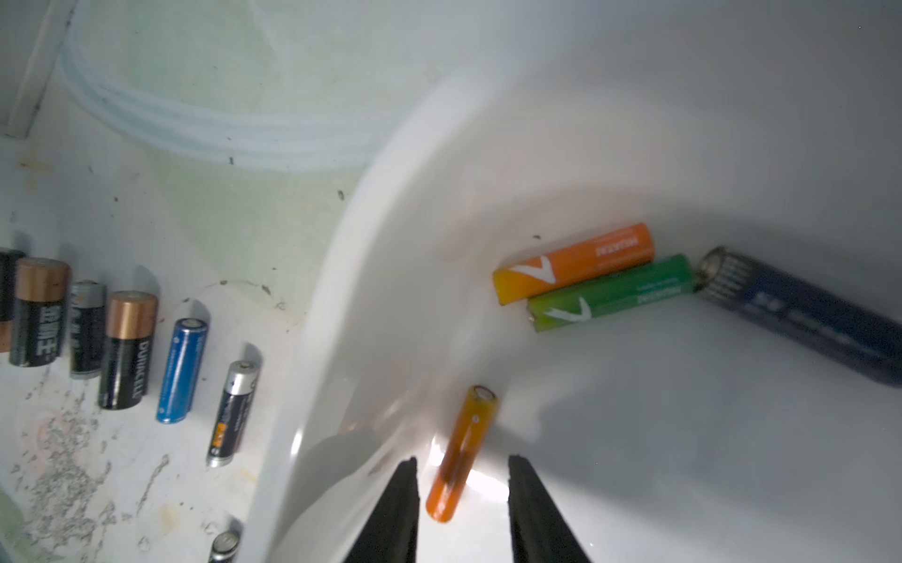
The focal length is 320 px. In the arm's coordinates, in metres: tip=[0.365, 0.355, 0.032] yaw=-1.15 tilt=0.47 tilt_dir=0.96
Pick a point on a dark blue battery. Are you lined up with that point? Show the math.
Dark blue battery: at (189, 335)
Spot straight below the gripper: (461, 449)
Gap right in the picture ~ -0.116 m
Gap up in the picture ~ 0.030 m
Picture right, in the arm's axes = (cos(yaw), sin(yaw)) = (cos(-1.15), sin(-1.15)) = (0.408, -0.913)
Picture up, in the arm's axes = (-sin(yaw), cos(yaw)) = (0.913, 0.408)
Move = gap right * picture right + gap up * picture up = -0.116 * (0.408, -0.913) + 0.030 * (0.913, 0.408) = (-0.020, 0.118) m
Target = tip + move = (0.365, 0.355) + (-0.020, 0.118) = (0.345, 0.473) m
Length of the move = sqrt((-0.020)**2 + 0.118**2) = 0.120 m
Lined up (within 0.02 m)? 0.120 >= 0.02, so no
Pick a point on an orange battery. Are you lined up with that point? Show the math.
Orange battery: at (618, 251)
Spot straight below the gripper: (461, 449)
Gap right in the picture ~ 0.044 m
Gap up in the picture ~ 0.062 m
Picture right, in the arm's axes = (cos(yaw), sin(yaw)) = (cos(-1.15), sin(-1.15)) = (0.408, -0.913)
Picture up, in the arm's axes = (-sin(yaw), cos(yaw)) = (0.913, 0.408)
Move = gap right * picture right + gap up * picture up = 0.044 * (0.408, -0.913) + 0.062 * (0.913, 0.408) = (0.075, -0.015) m
Target = tip + move = (0.365, 0.355) + (0.075, -0.015) = (0.440, 0.340) m
Length of the move = sqrt(0.075**2 + (-0.015)**2) = 0.076 m
Lined up (within 0.02 m)? 0.076 >= 0.02, so no
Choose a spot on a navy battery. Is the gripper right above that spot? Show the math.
Navy battery: at (797, 309)
Spot straight below the gripper: (461, 449)
Gap right in the picture ~ 0.083 m
Gap up in the picture ~ 0.048 m
Picture right, in the arm's axes = (cos(yaw), sin(yaw)) = (cos(-1.15), sin(-1.15)) = (0.408, -0.913)
Picture up, in the arm's axes = (-sin(yaw), cos(yaw)) = (0.913, 0.408)
Move = gap right * picture right + gap up * picture up = 0.083 * (0.408, -0.913) + 0.048 * (0.913, 0.408) = (0.078, -0.056) m
Target = tip + move = (0.365, 0.355) + (0.078, -0.056) = (0.443, 0.299) m
Length of the move = sqrt(0.078**2 + (-0.056)**2) = 0.096 m
Lined up (within 0.02 m)? 0.096 >= 0.02, so no
